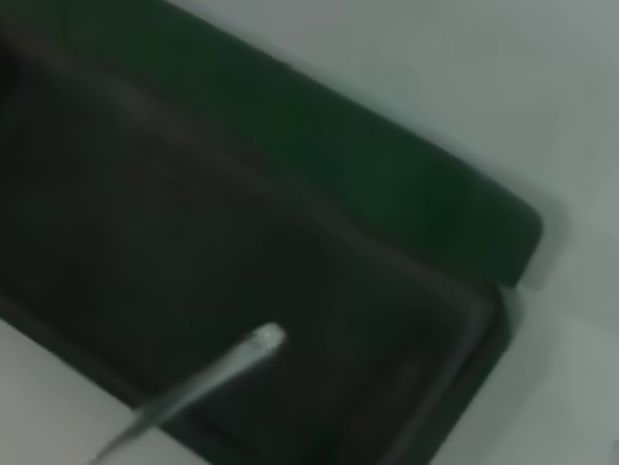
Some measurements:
(1) I want the one farther from the camera, point 435,76 or point 205,47. Use a full sentence.
Solution: Given point 435,76 and point 205,47, the farther one from the lens is point 435,76.
(2) I want the one farther from the camera, point 615,383 or point 101,232. Use a full sentence.
Solution: Given point 615,383 and point 101,232, the farther one from the lens is point 101,232.
(3) Point 517,394 — depth? Use a full sentence.
Solution: The estimated depth of point 517,394 from the camera is 28.5 centimeters.
(4) Point 230,190 — depth? Tell me briefly.
Solution: Judging by eye, point 230,190 is 31.8 centimeters from the camera.
(5) what depth is point 132,283 at
Tell me briefly.
Solution: The range from the camera to point 132,283 is 31.5 centimeters.
